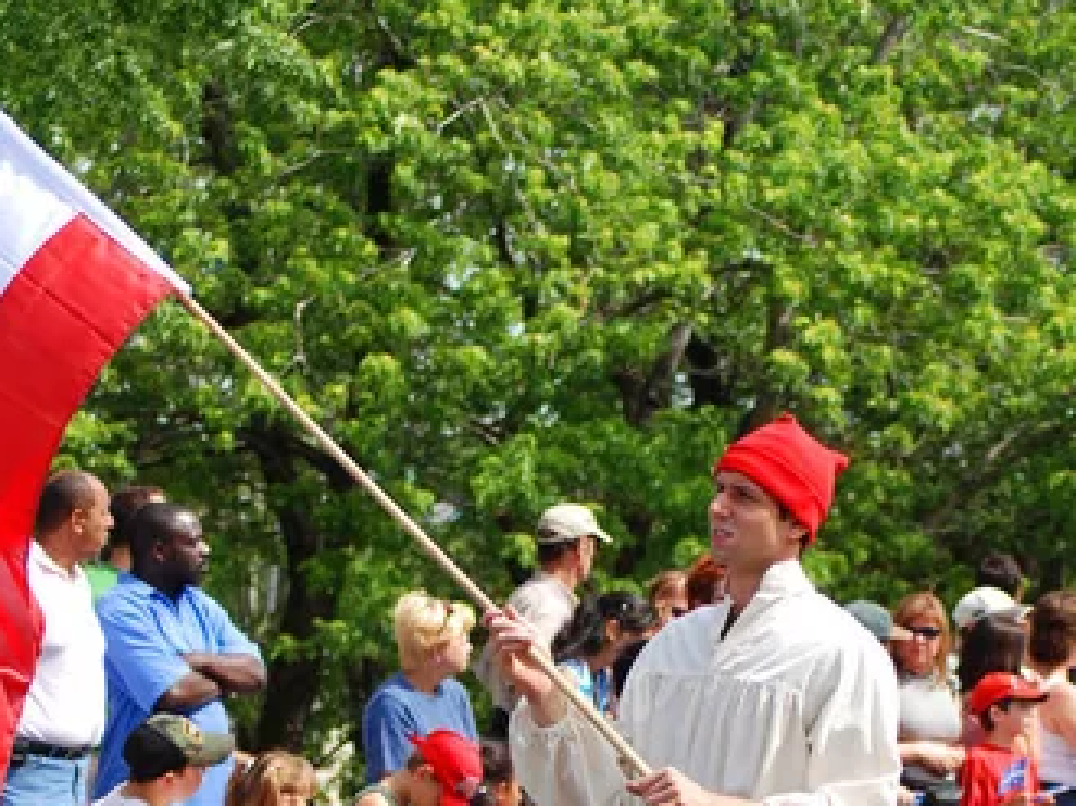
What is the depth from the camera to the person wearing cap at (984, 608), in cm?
1457.8
